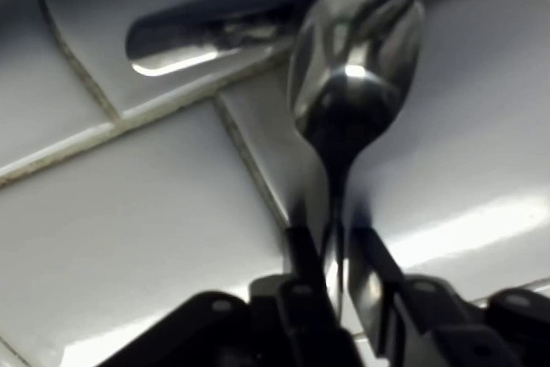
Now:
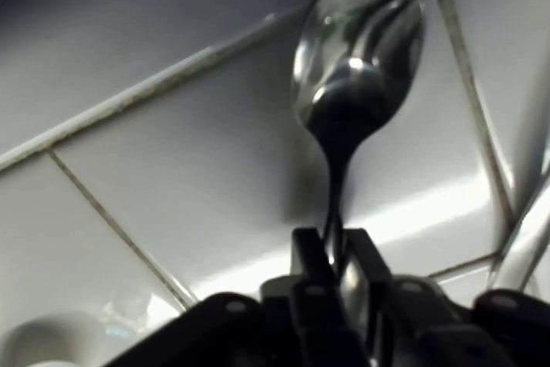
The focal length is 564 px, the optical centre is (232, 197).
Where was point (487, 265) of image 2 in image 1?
hidden
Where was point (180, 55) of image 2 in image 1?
[2, 162]
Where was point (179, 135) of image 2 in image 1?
[12, 228]
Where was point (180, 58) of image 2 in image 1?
[2, 165]
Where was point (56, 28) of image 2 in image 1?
out of view
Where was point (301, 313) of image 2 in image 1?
on the gripper
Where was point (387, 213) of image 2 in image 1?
hidden
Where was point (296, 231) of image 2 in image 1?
moved
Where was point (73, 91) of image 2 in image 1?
out of view
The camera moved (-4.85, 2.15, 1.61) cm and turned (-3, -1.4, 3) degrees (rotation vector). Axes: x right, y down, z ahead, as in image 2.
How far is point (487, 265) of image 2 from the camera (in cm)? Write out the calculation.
Same point in image 1: hidden, so can't triangulate
Depth by eye: about 19.6 cm
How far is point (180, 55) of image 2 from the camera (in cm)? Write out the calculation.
Same point in image 1: (2, 162)
Lens distortion: small
Corrected for the turn = (2, 162) rotated by (3, 1.4, -3) degrees = (15, 144)
Parallax in x = 15 - 180 = -165 px
Pixels from centre = 15 - 232 = -217 px
Depth = (focal length * move right - pixels from centre * move ahead) / parallax = (564 * (-4.85) - (-217) * 1.61) / (-165) = (-2735.4 - (-349.37)) / (-165) = -2386.03 / (-165) = 14.5 cm
